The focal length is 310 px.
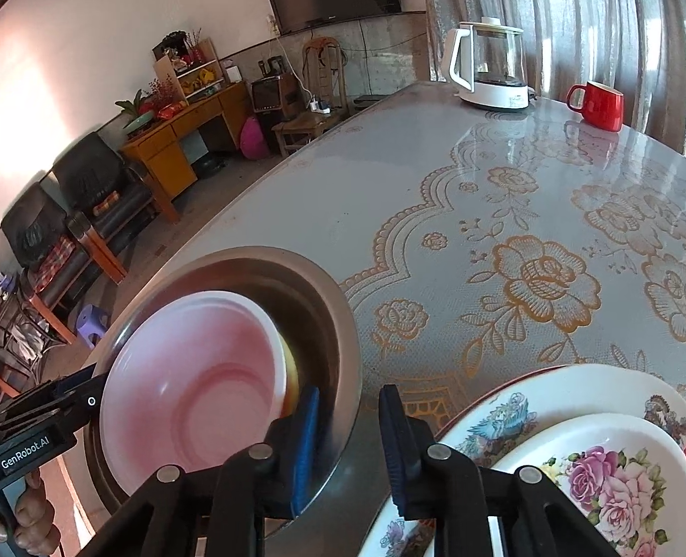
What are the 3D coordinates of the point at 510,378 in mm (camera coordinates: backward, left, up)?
(-145, -93, -53)

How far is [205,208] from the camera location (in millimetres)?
2150

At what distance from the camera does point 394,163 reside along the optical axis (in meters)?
0.33

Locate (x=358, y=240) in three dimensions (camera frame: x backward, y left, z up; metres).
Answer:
(-0.247, -0.013, 0.031)

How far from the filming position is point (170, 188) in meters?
2.15

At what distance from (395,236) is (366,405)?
0.14 m

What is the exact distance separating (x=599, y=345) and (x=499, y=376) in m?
0.08

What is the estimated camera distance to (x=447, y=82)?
60.0cm

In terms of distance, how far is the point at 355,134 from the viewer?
41.7 cm

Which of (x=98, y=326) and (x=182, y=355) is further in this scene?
(x=98, y=326)

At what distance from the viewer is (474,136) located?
1.176ft

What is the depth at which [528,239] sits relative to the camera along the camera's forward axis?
0.21 m

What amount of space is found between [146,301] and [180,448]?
0.319 feet

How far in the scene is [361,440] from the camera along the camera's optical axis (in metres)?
0.14

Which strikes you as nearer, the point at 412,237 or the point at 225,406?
the point at 225,406

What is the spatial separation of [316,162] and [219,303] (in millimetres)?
279

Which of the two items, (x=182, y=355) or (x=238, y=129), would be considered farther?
(x=238, y=129)

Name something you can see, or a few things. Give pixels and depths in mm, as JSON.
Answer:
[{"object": "stacked flowered plates", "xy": [504, 412], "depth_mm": 101}]
